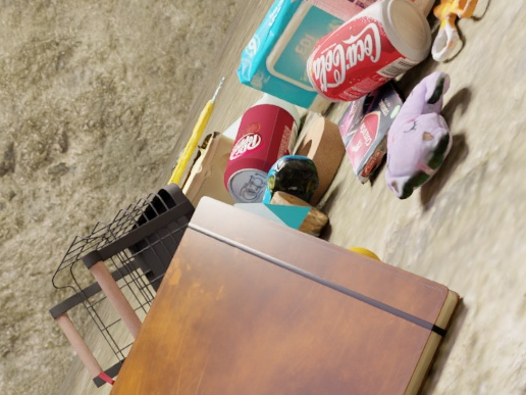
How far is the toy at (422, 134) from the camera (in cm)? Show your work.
Edges: (423, 77), (414, 190)
True size ≈ 8.1 cm
Size in pixels = √((423 − 414)² + (190 − 77)²) = 113 px
Focal length ≈ 940 px
Distance = focal length × true size ÷ size in pixels = 940 × 8.1 ÷ 113 = 67.4 cm
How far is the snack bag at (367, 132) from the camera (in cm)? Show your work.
Edges: (393, 82), (360, 182)
True size ≈ 9.5 cm
Size in pixels = √((393 − 360)² + (182 − 82)²) = 105 px
Distance = focal length × true size ÷ size in pixels = 940 × 9.5 ÷ 105 = 85.0 cm
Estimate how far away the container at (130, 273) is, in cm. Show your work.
Edges: (178, 186), (89, 375)
True size ≈ 22.6 cm
Size in pixels = √((178 − 89)² + (375 − 186)²) = 209 px
Distance = focal length × true size ÷ size in pixels = 940 × 22.6 ÷ 209 = 101.6 cm
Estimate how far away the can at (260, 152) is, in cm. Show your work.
Edges: (274, 104), (243, 203)
True size ≈ 10.8 cm
Size in pixels = √((274 − 243)² + (203 − 104)²) = 104 px
Distance = focal length × true size ÷ size in pixels = 940 × 10.8 ÷ 104 = 97.6 cm
